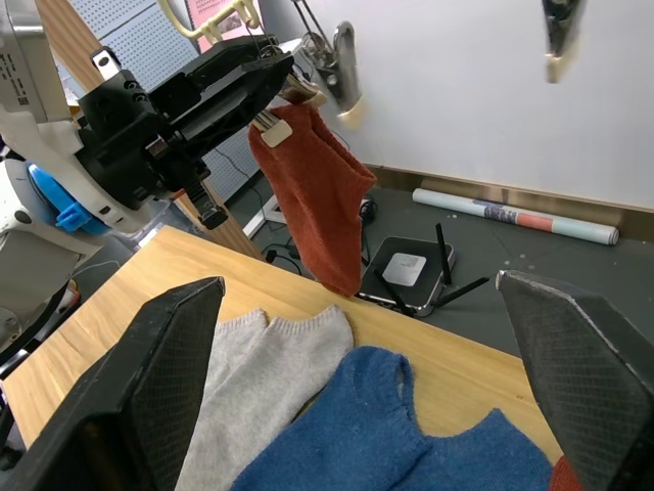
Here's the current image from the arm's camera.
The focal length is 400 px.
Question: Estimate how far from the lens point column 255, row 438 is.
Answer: 30.8 cm

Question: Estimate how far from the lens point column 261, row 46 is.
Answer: 20.5 cm

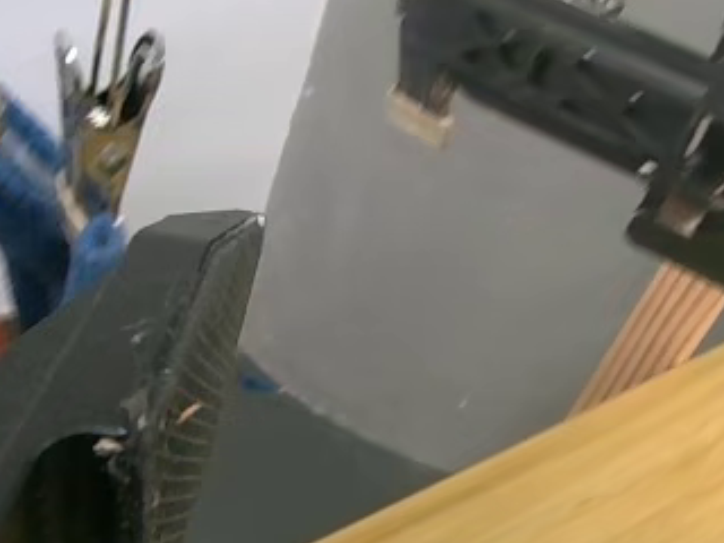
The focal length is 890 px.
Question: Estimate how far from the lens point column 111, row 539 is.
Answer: 6.9 cm

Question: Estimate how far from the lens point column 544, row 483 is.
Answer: 47.3 cm

